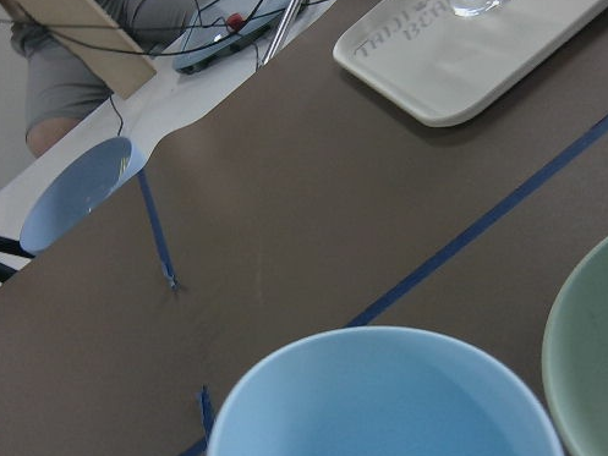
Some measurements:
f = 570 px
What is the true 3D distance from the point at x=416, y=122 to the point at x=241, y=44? 0.643 m
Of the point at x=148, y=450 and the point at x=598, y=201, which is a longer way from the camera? the point at x=148, y=450
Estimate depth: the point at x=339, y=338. 0.184 m
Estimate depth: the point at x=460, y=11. 0.481 m
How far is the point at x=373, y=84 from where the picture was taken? 0.472 m
